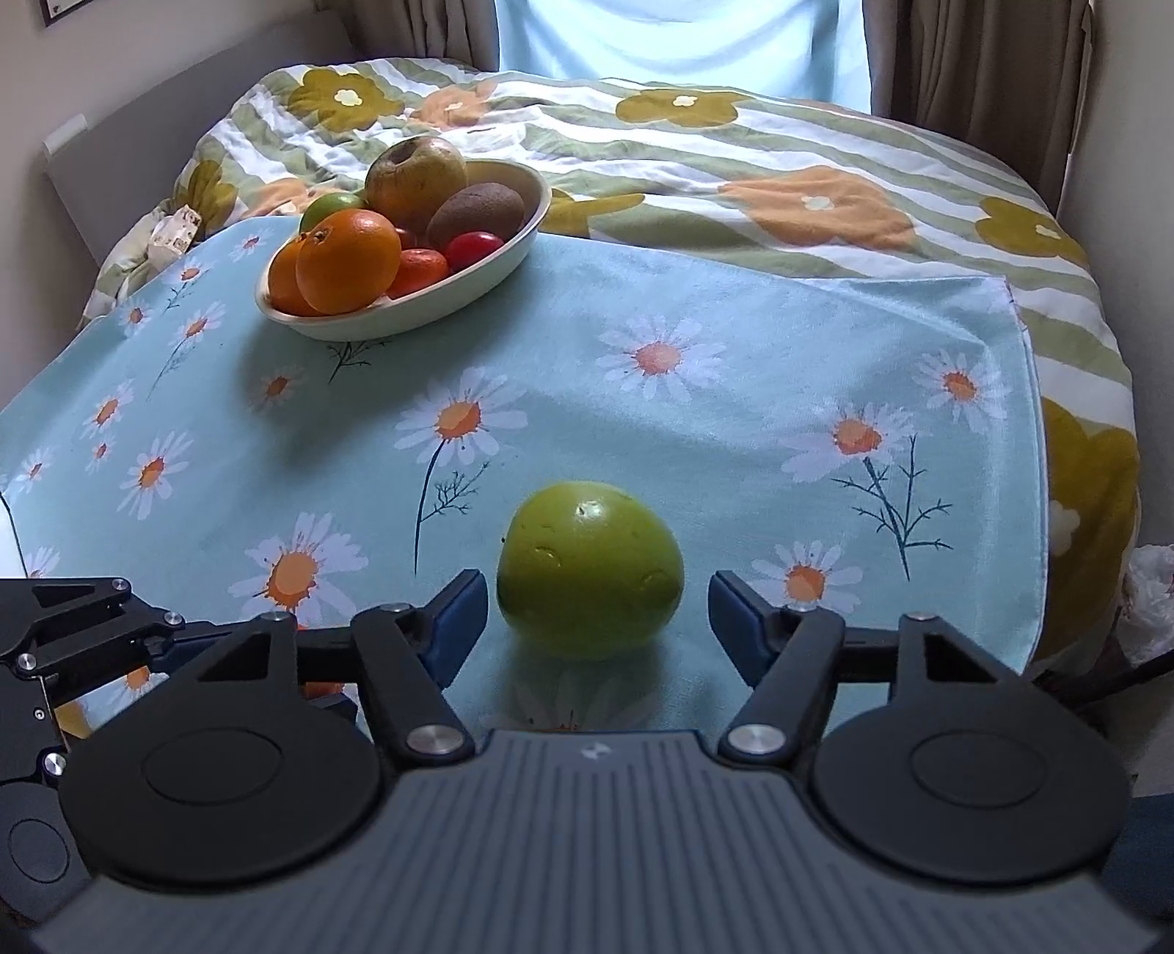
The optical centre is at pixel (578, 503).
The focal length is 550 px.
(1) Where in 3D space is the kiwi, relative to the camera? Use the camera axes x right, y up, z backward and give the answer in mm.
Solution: (-63, 145, -299)
